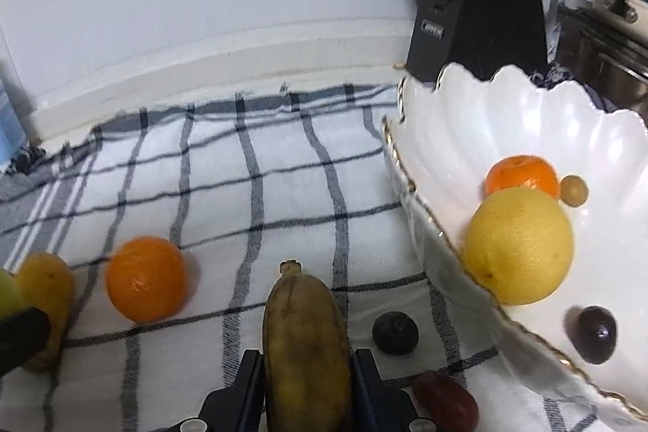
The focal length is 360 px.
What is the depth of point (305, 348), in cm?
10.9
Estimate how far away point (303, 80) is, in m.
0.372
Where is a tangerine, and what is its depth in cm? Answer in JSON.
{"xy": [522, 173], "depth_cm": 17.4}
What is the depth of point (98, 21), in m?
0.295
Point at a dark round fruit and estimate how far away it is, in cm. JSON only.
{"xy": [395, 332], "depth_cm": 15.7}
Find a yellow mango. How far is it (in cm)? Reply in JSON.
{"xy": [48, 293], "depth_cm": 16.4}
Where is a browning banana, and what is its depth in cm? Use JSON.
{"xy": [308, 389], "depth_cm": 9.9}
